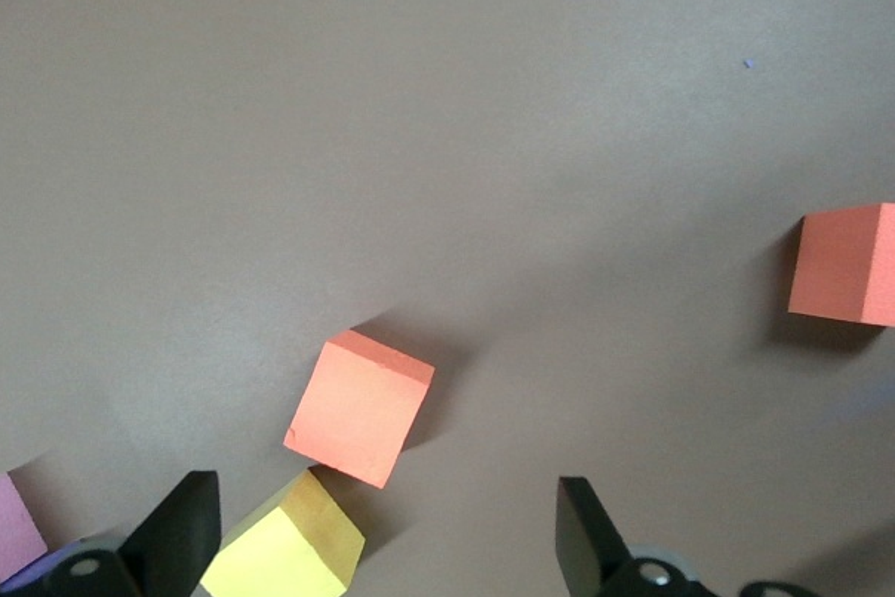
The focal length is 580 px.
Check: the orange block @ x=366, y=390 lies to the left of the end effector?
yes
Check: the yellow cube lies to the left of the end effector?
yes
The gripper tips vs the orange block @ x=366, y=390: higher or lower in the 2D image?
The gripper tips are lower in the 2D image.
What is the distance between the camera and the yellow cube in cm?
That's 30.9 cm.
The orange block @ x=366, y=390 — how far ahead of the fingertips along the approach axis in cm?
About 13.8 cm, forward only.
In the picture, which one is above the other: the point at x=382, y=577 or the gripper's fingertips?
The gripper's fingertips appear above the point at x=382, y=577 in the picture.
